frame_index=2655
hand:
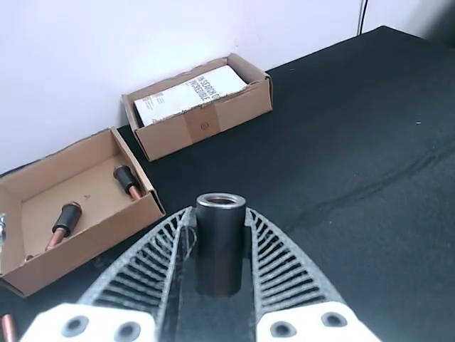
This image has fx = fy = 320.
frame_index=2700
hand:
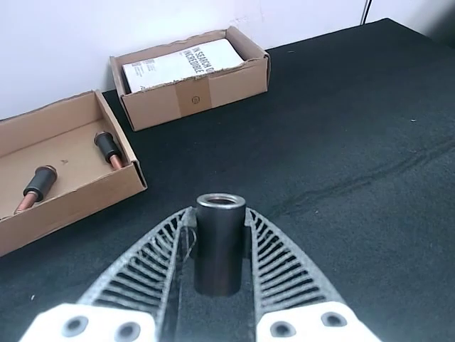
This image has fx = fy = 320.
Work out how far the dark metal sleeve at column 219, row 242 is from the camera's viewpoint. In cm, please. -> The distance between the camera and the dark metal sleeve at column 219, row 242 comes out to 12.3 centimetres.
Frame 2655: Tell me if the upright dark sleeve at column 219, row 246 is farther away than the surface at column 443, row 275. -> no
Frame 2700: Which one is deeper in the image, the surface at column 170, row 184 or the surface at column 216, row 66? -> Comparing the surface at column 170, row 184 and the surface at column 216, row 66, the more distant object is the surface at column 216, row 66.
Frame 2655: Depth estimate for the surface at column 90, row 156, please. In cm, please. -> As far as I can tell, the surface at column 90, row 156 is 43.1 centimetres from the camera.
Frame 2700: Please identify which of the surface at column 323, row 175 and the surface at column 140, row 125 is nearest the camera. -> In the comparison between the surface at column 323, row 175 and the surface at column 140, row 125, the closer to the camera is the surface at column 323, row 175.
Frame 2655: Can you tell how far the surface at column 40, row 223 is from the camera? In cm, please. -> The depth of the surface at column 40, row 223 is 37.6 centimetres.
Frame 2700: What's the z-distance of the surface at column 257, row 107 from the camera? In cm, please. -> The distance between the lens and the surface at column 257, row 107 is 43.0 centimetres.
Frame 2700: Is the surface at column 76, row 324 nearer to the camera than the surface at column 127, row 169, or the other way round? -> Of the surface at column 76, row 324 and the surface at column 127, row 169, the one nearer the lens is the surface at column 76, row 324.
